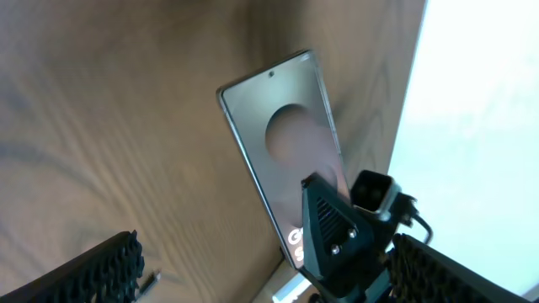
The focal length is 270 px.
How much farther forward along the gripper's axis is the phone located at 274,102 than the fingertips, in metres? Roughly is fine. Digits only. 0.11
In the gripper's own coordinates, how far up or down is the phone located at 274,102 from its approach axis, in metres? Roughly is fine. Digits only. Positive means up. 0.02
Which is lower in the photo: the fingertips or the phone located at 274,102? the fingertips
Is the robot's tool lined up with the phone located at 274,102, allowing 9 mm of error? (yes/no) no
